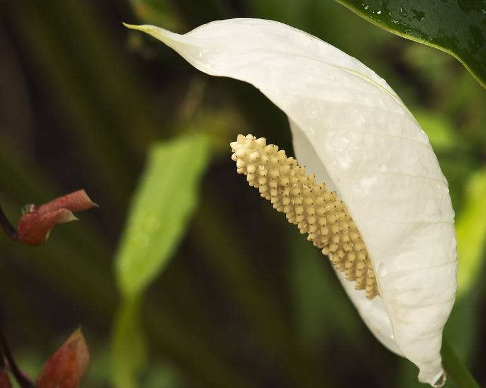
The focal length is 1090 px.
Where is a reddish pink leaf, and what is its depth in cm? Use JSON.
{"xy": [50, 216], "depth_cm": 27.0}
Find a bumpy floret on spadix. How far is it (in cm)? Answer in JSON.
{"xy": [307, 207], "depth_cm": 27.4}
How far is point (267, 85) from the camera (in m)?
0.250
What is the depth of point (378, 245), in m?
0.255
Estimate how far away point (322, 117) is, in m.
0.256
